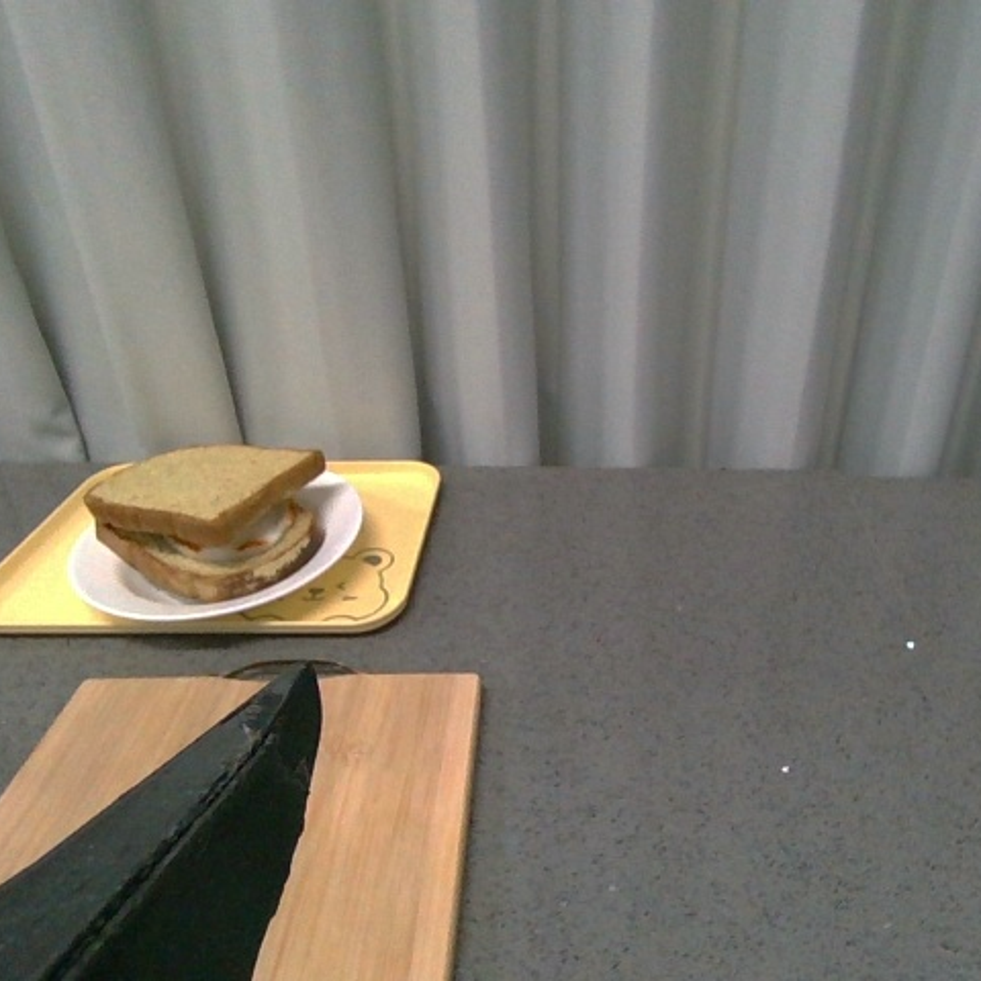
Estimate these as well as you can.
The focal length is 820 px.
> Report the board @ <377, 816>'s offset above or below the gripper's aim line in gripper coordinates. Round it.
Go 10 in down.
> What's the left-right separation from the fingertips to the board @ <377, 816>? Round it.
It comes to 4 in to the left.
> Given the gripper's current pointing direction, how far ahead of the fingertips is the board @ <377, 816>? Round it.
Something like 7 in.
